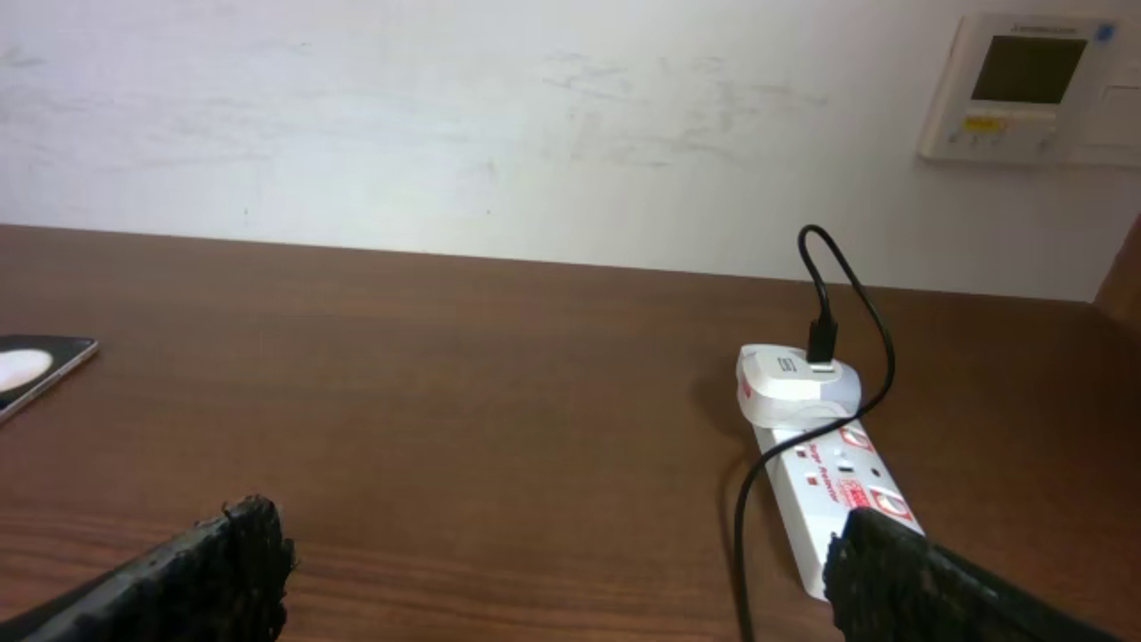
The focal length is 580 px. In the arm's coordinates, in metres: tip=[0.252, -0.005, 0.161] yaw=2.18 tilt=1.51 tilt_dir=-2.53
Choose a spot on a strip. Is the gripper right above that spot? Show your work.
Strip: at (838, 491)
Going straight down, the gripper lands: below the image
Offset right in the image ≈ 0.154 m
Offset up in the image ≈ 0.165 m
Image right, in the arm's axes = (cos(yaw), sin(yaw)) = (cos(2.18), sin(2.18)) = (-0.572, 0.820)
Image up, in the arm's axes = (-sin(yaw), cos(yaw)) = (-0.820, -0.572)
Move = offset right * image right + offset up * image up = 0.154 * (-0.572, 0.820) + 0.165 * (-0.820, -0.572) = (-0.223, 0.032) m
Target = tip + move = (0.252, -0.005) + (-0.223, 0.032) = (0.029, 0.027) m
Length of the move = sqrt((-0.223)^2 + 0.032^2) = 0.225 m
Lined up (within 0.02 m)? 0.225 >= 0.02, so no
